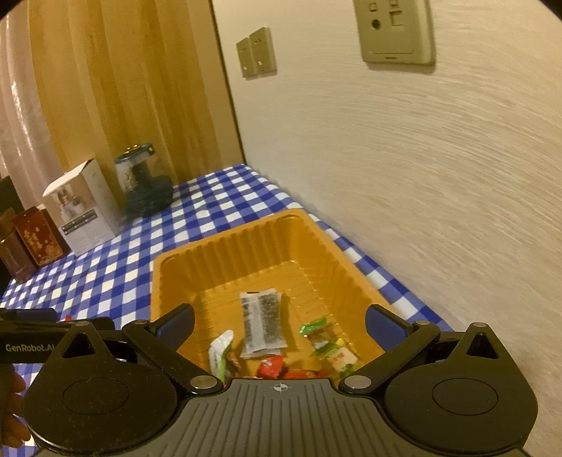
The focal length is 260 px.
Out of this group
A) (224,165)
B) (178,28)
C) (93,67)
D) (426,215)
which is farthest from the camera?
(224,165)

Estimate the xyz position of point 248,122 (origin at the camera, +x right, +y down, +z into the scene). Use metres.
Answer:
(-0.072, -0.292, 0.594)

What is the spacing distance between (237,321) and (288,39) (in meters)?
0.389

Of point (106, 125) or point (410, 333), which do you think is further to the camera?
point (106, 125)

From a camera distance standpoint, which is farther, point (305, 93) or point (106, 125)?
point (106, 125)

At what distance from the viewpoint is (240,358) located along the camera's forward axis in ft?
0.847

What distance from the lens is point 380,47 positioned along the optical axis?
176 millimetres

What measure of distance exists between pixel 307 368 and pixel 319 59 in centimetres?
35.2

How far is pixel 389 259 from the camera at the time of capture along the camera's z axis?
1.014 feet

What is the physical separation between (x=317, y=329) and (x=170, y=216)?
0.441 meters

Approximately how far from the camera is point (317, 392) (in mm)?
55

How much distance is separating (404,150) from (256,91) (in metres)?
0.372

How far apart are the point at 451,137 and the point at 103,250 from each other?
642 mm

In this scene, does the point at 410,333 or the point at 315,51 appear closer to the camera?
the point at 410,333

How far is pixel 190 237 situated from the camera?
18.59 inches

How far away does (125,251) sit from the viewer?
48.3cm

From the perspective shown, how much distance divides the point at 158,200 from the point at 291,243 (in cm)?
37.7

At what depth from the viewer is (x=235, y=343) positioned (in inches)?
10.88

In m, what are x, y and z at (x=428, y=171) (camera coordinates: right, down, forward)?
(0.136, -0.064, 0.205)

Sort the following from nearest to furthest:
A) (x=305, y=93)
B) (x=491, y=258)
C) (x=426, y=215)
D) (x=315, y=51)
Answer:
(x=491, y=258) → (x=426, y=215) → (x=315, y=51) → (x=305, y=93)

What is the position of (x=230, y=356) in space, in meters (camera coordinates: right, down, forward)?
(-0.047, 0.115, 0.245)

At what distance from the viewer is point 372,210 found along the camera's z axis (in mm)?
307

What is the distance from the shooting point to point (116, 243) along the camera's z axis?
515 mm
